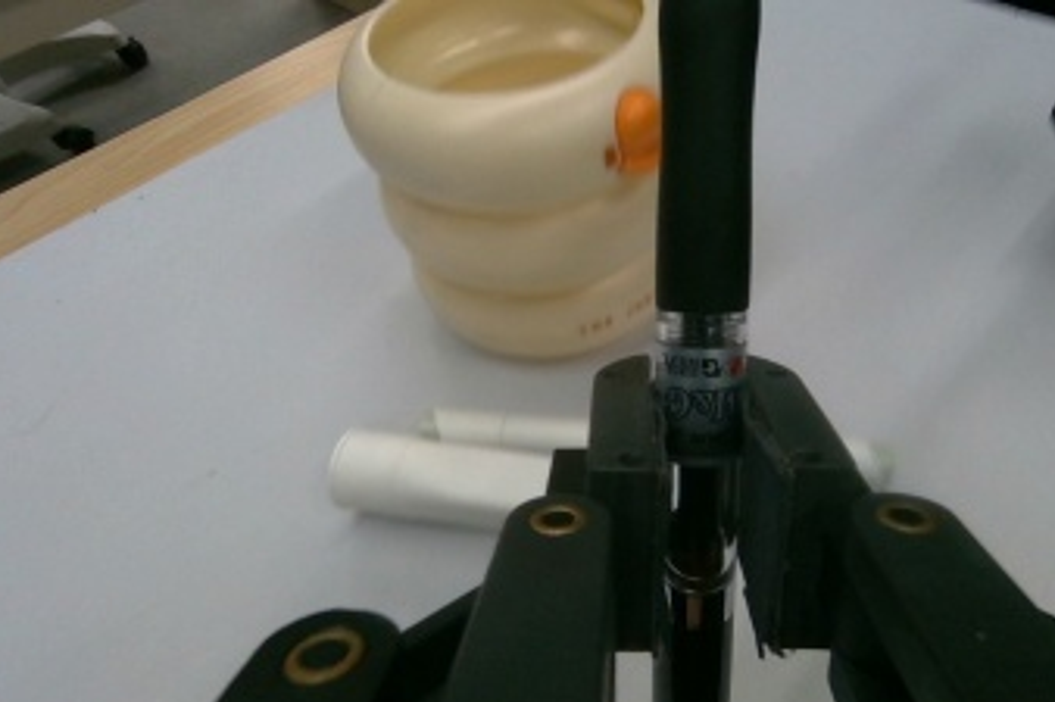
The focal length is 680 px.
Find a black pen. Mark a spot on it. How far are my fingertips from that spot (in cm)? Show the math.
Where the fingertips would meet: at (679, 413), depth ~ 11.2 cm
Black pen: at (688, 659), depth ~ 8.9 cm
Forward = object depth - fingertip depth = 8.9 - 11.2 = -2.3 cm
Right of the fingertips ~ -0.1 cm
Down from the fingertips ~ 3.1 cm
Straight-line distance = sqrt(forward**2 + right**2 + down**2) = sqrt((-2.3)**2 + (-0.1)**2 + 3.1**2) = 3.9 cm
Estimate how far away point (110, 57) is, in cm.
164.9
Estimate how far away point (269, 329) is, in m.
0.265
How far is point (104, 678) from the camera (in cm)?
18.9
